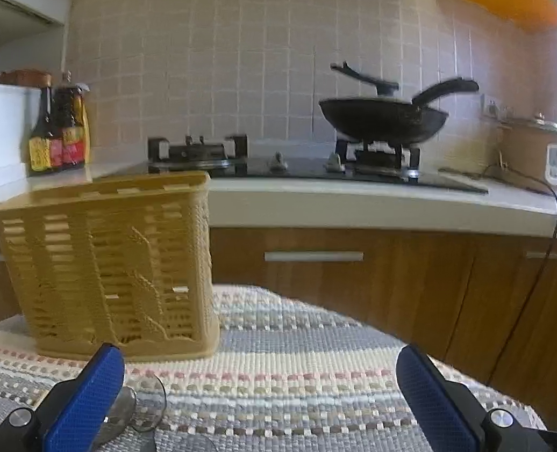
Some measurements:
Which has the larger depth value, the spot at pixel column 52, row 137 or the spot at pixel column 385, row 207?
spot at pixel column 52, row 137
How far is the spot at pixel column 146, row 403 from where the picture was taken (centimetres)? Digits only.
20.6
Of the spot at pixel column 236, row 197 and the spot at pixel column 440, row 312, which one is farther from the camera?
spot at pixel column 440, row 312
